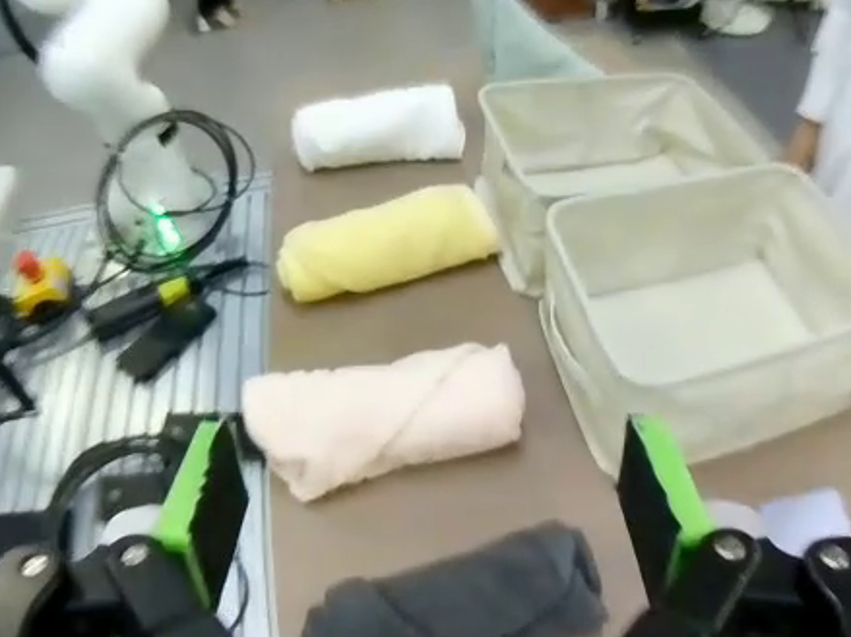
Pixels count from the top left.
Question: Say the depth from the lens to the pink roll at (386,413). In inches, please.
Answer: 21.6 inches

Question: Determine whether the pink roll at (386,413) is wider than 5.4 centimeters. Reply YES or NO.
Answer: YES

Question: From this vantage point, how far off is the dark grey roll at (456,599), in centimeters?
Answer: 42.4 centimeters

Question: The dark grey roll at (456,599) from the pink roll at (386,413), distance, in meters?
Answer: 0.168 meters

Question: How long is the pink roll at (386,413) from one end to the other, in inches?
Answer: 8.9 inches

